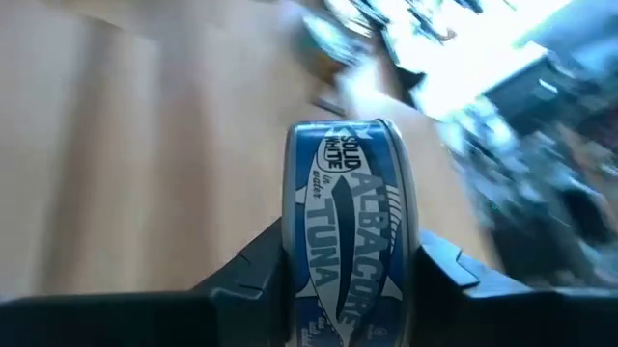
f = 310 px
How far into the scene is the spot at [405, 84], counting from the camera? (in inches) No need to be exact. Just the number. 20
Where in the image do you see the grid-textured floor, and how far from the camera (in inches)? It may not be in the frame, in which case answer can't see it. can't see it
